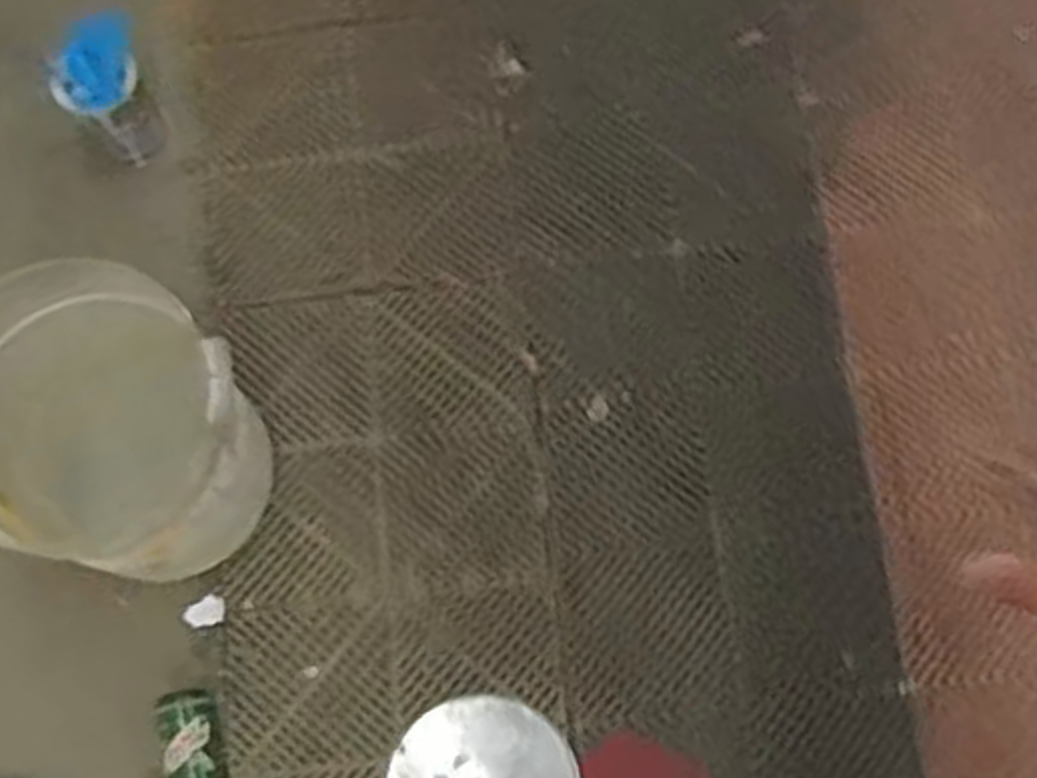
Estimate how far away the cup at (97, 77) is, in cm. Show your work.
Endpoints: (92, 12), (136, 165)
Real size ≈ 21.1 cm
Size in pixels = sqrt((136 - 92)^2 + (165 - 12)^2) = 159 px
Focal length ≈ 1240 px
Depth = focal length * real size / size in pixels = 1240 * 21.1 / 159 = 164.6 cm
